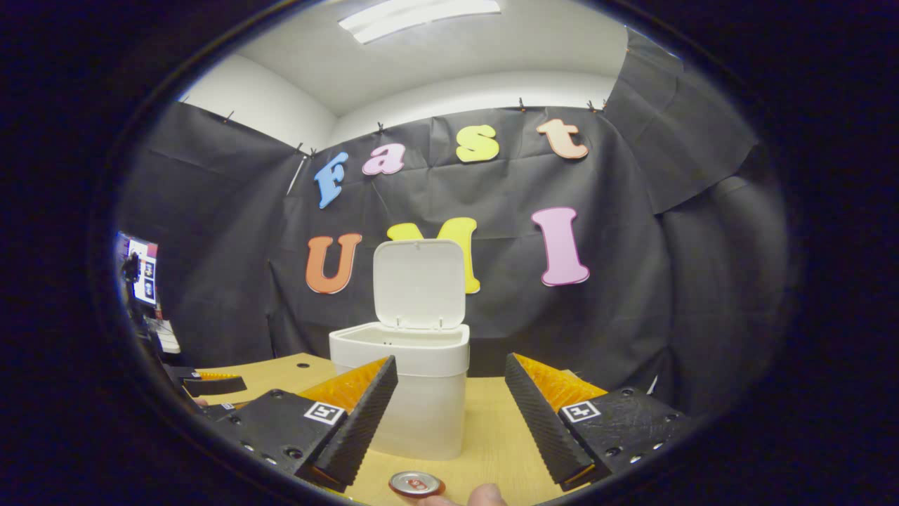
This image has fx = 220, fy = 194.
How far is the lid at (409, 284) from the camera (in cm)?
45.7
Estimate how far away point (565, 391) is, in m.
0.086
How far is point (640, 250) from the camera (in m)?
0.574
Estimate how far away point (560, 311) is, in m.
0.647
